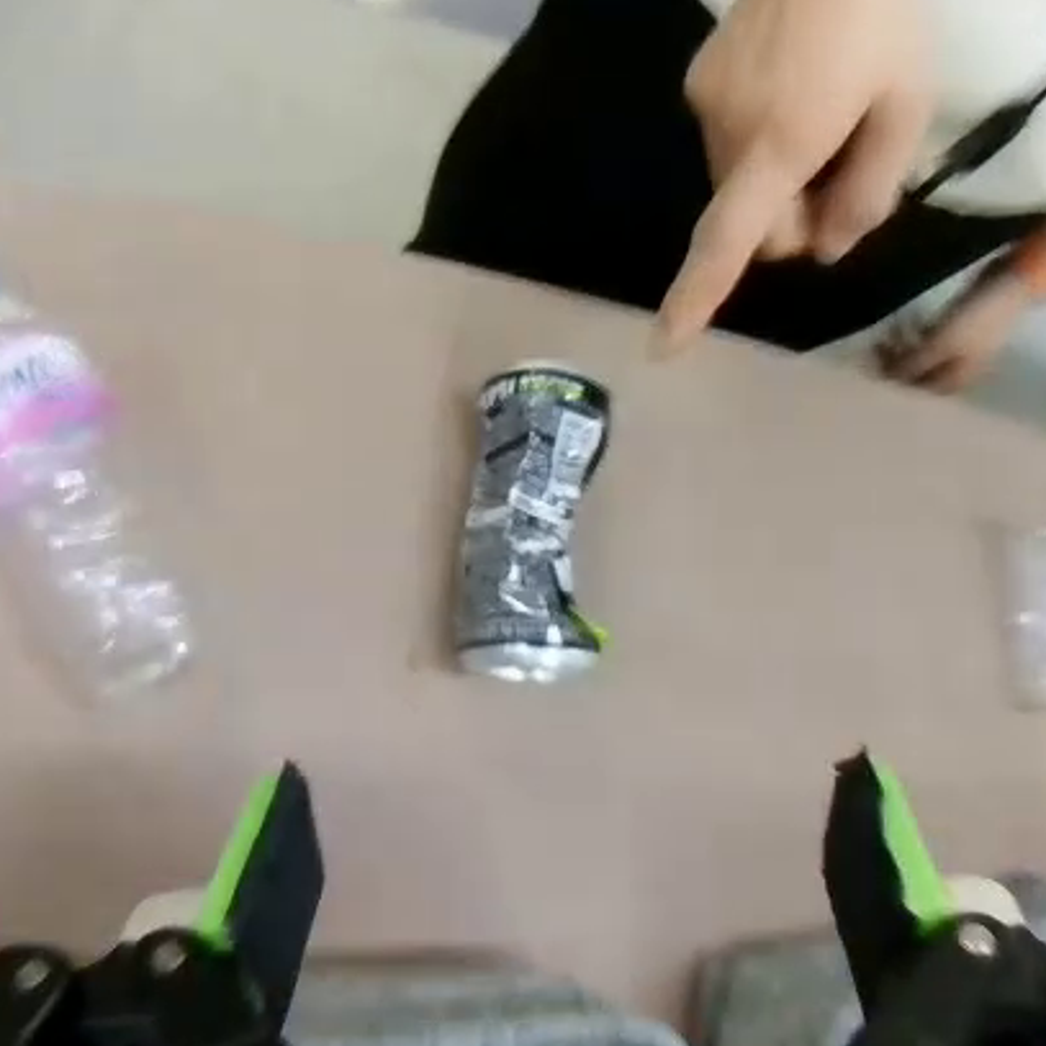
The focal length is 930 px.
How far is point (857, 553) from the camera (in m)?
0.449
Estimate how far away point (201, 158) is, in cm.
127.3
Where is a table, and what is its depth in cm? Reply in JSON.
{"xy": [764, 607], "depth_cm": 41.4}
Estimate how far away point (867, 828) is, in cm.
12.1
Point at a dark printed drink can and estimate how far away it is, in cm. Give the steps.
Position in the image: (533, 525)
Edges: (525, 679), (536, 363)
Apparent size = √((536 − 525)² + (679 − 363)²) = 316 px
Actual size ≈ 11.4 cm
Depth = focal length × actual size / apparent size = 930 × 11.4 / 316 = 33.6 cm
